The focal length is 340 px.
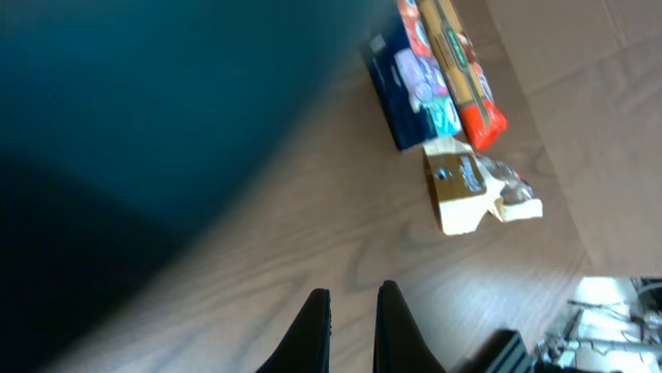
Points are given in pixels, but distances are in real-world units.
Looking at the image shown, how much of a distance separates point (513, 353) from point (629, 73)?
1.658 feet

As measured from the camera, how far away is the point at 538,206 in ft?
1.604

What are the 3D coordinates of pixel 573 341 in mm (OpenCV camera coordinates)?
(1446, 927, 2001)

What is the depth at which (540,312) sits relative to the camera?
54.2cm

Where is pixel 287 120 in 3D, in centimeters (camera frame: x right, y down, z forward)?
(-4.9, -7.0, 35.3)

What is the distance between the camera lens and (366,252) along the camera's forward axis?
0.372 meters

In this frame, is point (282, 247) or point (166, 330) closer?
point (166, 330)

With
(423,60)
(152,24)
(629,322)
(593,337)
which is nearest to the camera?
(152,24)

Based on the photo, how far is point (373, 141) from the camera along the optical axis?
0.417 metres

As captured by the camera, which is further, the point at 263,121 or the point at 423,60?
the point at 423,60

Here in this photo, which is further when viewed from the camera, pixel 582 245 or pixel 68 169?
pixel 582 245

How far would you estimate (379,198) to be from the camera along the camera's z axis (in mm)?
400

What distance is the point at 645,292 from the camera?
2658 mm

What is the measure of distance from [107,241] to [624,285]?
11.153 ft

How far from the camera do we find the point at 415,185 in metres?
0.442

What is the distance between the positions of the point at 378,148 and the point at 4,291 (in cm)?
35.4

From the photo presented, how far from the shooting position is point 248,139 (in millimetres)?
323

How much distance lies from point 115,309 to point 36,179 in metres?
0.104

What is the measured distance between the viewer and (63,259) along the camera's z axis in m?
0.226

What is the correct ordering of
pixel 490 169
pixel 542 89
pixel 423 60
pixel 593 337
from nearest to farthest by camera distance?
pixel 423 60
pixel 490 169
pixel 542 89
pixel 593 337

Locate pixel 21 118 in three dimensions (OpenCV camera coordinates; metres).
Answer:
(-0.215, -0.047, 0.228)

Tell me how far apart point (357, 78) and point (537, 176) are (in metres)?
0.439

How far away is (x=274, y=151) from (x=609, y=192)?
0.651 metres
